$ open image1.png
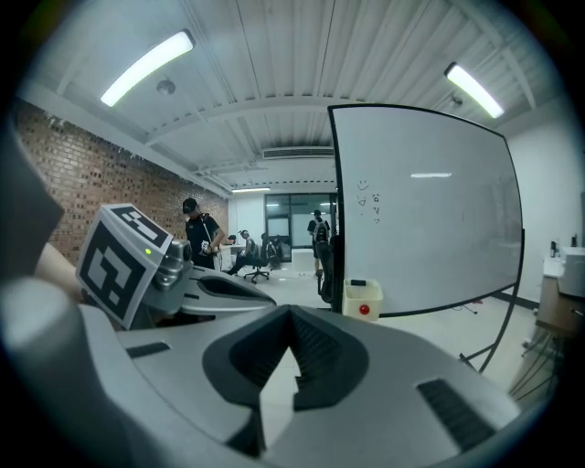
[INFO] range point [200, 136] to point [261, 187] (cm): 227
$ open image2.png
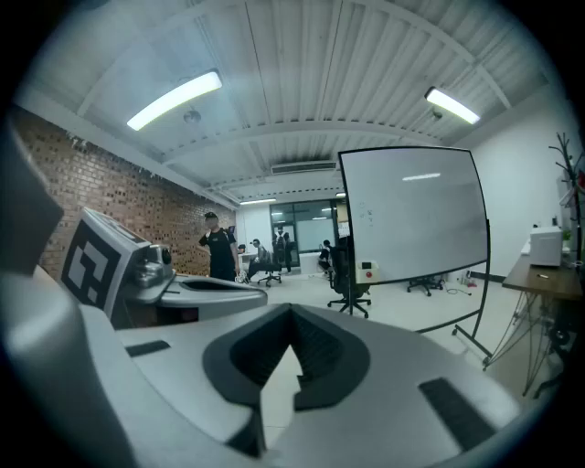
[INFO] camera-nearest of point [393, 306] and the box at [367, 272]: box at [367, 272]
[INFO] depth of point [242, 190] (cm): 371
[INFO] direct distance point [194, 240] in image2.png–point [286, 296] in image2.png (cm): 229
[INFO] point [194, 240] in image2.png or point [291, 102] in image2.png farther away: point [194, 240] in image2.png
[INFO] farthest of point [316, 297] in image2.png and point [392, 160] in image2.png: point [316, 297] in image2.png
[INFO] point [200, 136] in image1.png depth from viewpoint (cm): 177
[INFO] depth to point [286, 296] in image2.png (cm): 259
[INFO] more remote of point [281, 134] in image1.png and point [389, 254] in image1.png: point [281, 134] in image1.png
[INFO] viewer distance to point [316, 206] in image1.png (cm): 387
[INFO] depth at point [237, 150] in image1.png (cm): 243
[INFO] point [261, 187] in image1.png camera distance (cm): 394
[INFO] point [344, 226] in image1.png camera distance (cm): 47
